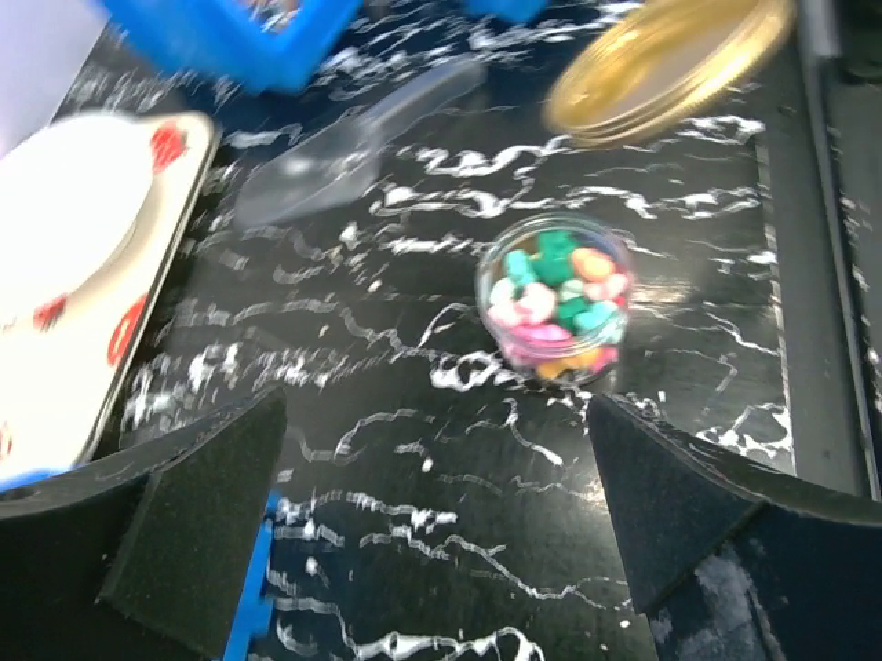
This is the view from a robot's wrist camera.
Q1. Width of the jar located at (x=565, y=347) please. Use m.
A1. Roughly 0.08 m.

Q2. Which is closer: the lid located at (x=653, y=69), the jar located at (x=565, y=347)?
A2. The lid.

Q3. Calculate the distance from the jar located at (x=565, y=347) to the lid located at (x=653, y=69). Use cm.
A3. Roughly 13 cm.

